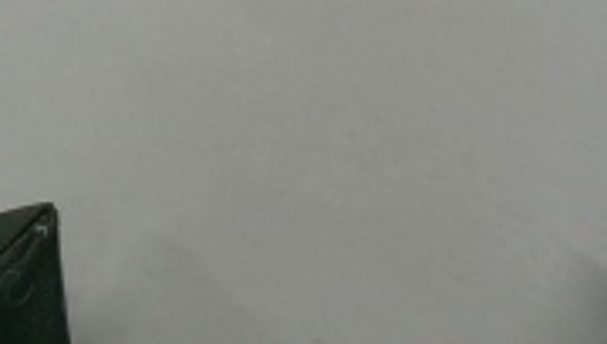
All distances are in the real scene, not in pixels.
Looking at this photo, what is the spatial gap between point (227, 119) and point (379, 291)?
0.039 m

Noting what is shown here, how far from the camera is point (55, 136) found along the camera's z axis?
12.3cm

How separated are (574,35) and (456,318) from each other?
0.059 m

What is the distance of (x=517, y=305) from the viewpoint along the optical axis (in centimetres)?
11.0

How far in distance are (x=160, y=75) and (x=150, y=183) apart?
0.021 metres

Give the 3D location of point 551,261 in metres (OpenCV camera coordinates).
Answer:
(0.038, 0.014, 0.113)

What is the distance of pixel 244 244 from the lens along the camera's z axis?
11.4cm

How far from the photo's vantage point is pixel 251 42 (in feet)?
0.434

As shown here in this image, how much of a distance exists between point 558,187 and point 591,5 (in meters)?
0.040

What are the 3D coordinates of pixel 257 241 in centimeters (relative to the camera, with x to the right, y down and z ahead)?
(-0.7, 1.1, 11.4)

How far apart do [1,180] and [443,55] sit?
7.8 centimetres

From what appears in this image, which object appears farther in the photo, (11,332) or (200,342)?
(200,342)

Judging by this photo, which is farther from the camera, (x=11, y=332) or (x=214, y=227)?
(x=214, y=227)

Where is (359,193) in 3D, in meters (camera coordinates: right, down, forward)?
(0.009, 0.004, 0.118)

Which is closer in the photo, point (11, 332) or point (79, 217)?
point (11, 332)

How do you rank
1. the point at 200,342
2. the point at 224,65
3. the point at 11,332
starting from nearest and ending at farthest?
1. the point at 11,332
2. the point at 200,342
3. the point at 224,65

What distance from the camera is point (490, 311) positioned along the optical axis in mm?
109

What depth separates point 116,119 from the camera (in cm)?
12.4

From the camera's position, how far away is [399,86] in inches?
5.04

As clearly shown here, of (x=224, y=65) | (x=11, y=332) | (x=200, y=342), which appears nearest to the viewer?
(x=11, y=332)

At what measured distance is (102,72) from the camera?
12.9cm

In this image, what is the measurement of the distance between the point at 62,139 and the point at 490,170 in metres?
0.071

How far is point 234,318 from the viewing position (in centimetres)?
10.8
